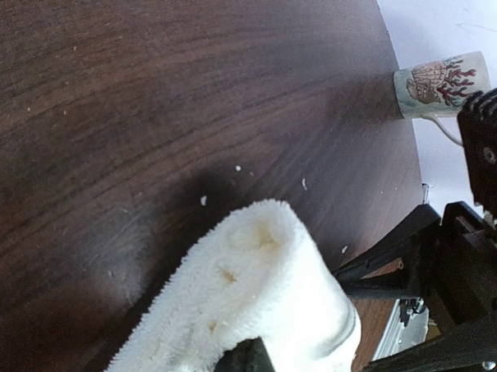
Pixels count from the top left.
Sharing only one half of the picture, right or left, which half would mostly leave out the mug at (432, 89)?
left
Splitting the photo into two halves along a vertical line through the gripper, is the mug at (432, 89) missing from the left or right part?
left
